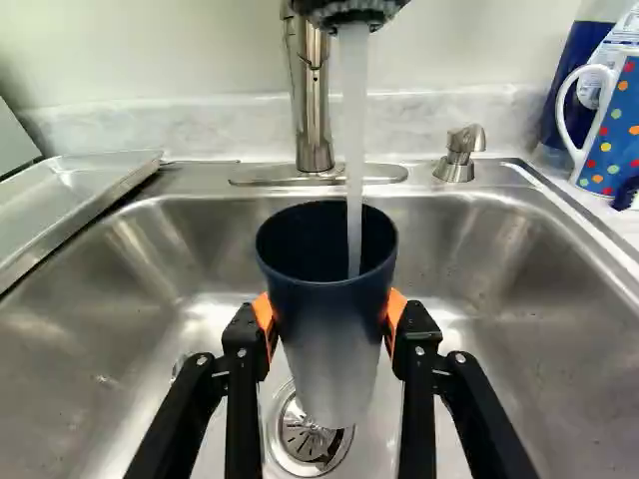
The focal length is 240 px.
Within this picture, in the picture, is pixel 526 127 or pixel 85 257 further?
pixel 526 127

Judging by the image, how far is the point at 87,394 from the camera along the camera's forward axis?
0.873ft

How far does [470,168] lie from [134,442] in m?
0.557

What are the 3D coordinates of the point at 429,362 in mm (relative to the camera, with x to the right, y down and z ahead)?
(50, 56, 118)

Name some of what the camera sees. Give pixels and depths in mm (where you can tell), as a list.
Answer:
- drain (300, 440): 295 mm
- tray (76, 200)
- cup (335, 343)
- faucet (313, 110): 264 mm

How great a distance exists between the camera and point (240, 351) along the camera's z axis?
120 mm

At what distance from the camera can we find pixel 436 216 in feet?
1.039

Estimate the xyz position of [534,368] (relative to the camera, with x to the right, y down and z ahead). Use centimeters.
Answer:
(22.9, 13.1, 25.9)

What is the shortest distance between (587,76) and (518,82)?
0.352 ft

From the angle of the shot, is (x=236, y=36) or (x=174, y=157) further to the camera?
(x=174, y=157)

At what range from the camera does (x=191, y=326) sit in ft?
1.281

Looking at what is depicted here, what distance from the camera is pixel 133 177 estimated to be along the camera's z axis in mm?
328

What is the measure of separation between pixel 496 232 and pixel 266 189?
30.4cm

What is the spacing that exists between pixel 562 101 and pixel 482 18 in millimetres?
156

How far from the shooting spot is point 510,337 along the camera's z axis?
29.7 centimetres

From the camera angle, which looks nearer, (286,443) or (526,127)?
(286,443)

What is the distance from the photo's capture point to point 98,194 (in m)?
0.279

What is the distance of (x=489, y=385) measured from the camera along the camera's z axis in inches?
4.14
